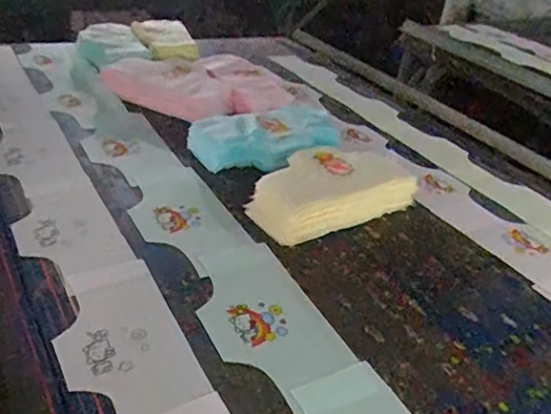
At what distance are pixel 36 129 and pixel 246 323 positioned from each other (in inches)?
25.38

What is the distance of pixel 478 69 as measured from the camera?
6.434 ft

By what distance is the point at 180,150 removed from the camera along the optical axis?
1.10 meters

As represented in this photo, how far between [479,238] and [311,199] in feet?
1.08

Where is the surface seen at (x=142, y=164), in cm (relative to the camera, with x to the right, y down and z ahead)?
(-25.6, -8.2, 106.7)

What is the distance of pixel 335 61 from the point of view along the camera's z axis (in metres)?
1.77

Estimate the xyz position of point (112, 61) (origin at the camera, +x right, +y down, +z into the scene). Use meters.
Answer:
(-0.375, -0.335, 1.280)

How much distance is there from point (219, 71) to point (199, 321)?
779mm

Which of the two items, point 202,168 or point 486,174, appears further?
point 486,174

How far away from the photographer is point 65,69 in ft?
4.54

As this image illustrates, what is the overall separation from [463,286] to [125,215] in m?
0.57

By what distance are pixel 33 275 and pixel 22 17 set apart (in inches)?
56.76

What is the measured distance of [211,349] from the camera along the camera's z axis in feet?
2.34

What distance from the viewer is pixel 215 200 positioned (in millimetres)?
986

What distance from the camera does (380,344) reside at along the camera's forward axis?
0.77 metres

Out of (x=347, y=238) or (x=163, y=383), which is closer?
(x=163, y=383)

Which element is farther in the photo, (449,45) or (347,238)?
(449,45)

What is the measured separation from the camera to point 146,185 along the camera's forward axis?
999mm

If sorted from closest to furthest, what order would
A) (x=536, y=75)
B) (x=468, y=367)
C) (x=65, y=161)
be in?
1. (x=468, y=367)
2. (x=65, y=161)
3. (x=536, y=75)

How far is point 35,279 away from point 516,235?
83.2 cm

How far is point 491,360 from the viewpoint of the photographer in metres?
0.77

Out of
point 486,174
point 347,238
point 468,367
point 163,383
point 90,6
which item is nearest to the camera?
point 163,383

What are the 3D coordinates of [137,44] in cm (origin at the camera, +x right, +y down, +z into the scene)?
(-37.3, -44.0, 150.2)
